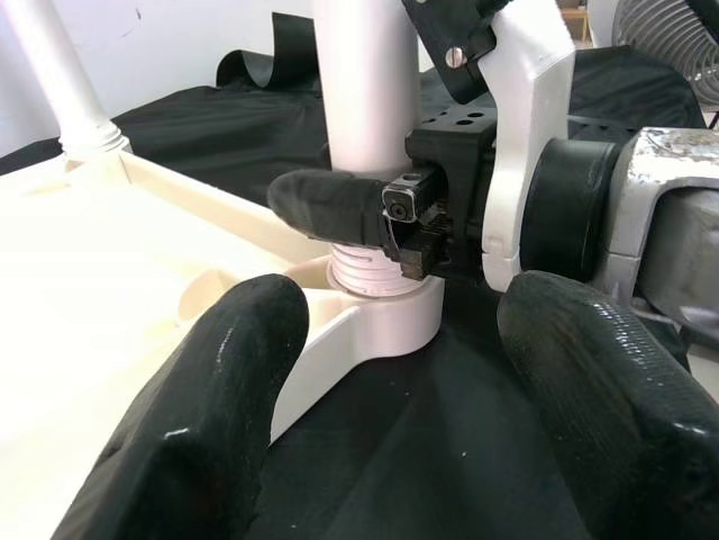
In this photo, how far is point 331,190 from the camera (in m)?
0.164

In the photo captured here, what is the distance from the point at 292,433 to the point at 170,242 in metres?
0.172

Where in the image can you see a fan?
(673, 34)

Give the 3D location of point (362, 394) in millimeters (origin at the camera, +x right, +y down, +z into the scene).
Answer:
(1, 56, 208)

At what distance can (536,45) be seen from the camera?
12.0 cm

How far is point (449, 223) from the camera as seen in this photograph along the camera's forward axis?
0.155m

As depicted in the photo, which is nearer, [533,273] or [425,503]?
[533,273]

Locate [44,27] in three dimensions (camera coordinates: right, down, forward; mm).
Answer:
(-246, -190, 352)

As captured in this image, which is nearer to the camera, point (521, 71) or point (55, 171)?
point (521, 71)

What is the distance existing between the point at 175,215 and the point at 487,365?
0.248 meters

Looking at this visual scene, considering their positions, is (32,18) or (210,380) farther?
(32,18)

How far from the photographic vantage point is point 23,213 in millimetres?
333

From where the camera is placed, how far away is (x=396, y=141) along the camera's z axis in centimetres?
16.2

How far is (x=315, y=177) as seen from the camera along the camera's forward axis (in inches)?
6.76

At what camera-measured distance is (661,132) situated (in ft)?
0.397

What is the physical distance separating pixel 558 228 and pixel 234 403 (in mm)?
103

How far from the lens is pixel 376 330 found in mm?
209

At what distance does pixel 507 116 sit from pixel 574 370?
8.3 cm
